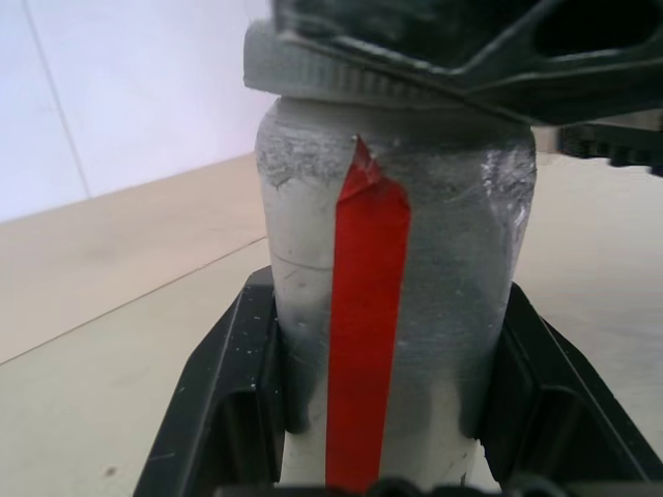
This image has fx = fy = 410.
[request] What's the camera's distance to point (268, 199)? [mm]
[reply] 63 millimeters
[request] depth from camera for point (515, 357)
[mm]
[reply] 63 millimeters
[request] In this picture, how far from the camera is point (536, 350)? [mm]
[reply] 64 millimeters
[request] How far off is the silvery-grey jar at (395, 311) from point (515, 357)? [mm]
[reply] 22 millimeters
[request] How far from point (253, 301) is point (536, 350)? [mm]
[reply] 47 millimeters
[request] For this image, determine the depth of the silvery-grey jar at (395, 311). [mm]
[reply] 58 millimeters
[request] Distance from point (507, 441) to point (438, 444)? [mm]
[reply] 11 millimeters
